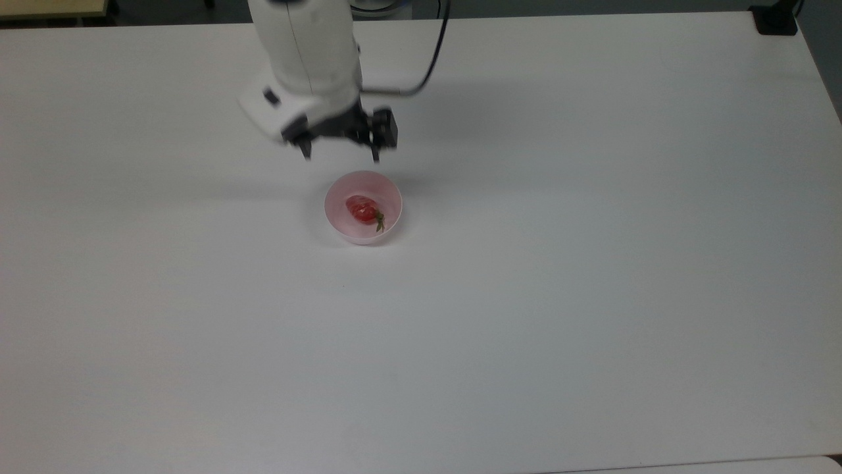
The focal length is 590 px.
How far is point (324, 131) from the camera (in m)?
0.655
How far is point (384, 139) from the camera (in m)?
0.716
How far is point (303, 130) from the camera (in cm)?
72.0
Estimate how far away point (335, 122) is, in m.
0.640
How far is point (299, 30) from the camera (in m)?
0.486
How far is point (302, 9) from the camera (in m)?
0.468
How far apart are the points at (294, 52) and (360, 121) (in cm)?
17.8
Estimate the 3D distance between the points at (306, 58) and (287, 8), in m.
0.059
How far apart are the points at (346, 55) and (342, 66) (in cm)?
1.1
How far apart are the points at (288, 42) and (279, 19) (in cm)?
2.7
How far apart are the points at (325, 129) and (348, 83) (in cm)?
8.2
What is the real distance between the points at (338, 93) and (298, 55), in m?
0.076
